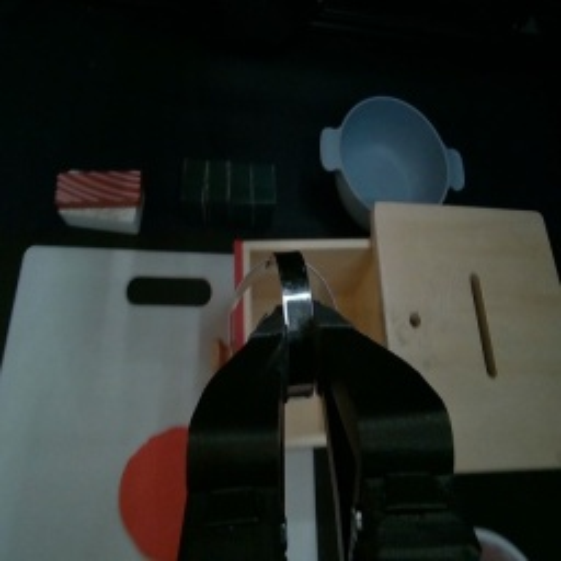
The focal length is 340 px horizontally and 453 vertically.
### From the camera's point of view, is the point at (456, 305) or the point at (75, 108) farther away?
The point at (75, 108)

### Give the depth of the point at (441, 253) relative to the camera.
Roughly 27.3 cm

### what depth is the point at (441, 500) at
Roughly 6.8 cm

### Estimate how far from the lens the point at (55, 397) is.
Roughly 29.8 cm

### How far off is the point at (40, 415) from whoever took this picture?
Roughly 29.2 cm

